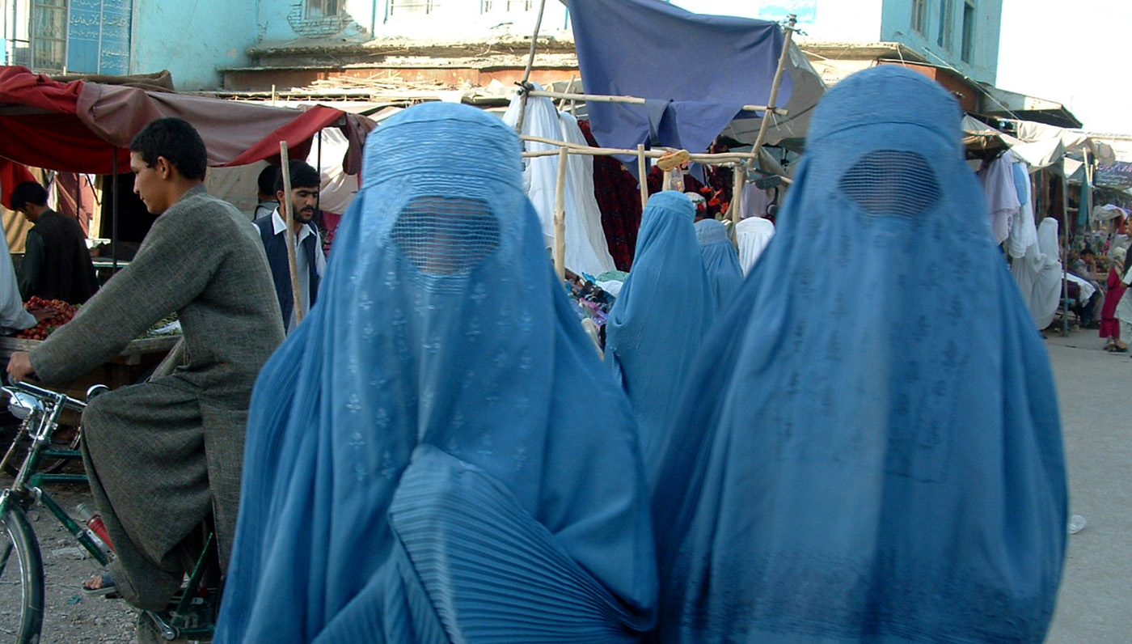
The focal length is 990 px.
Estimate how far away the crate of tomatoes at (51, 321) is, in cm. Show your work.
Endpoints: (24, 305), (78, 305)
Physical span ≈ 30.7 cm
Apparent span = 78 - 24 = 54 px
Distance = focal length * physical span / apparent span = 990 * 30.7 / 54 = 562.8 cm
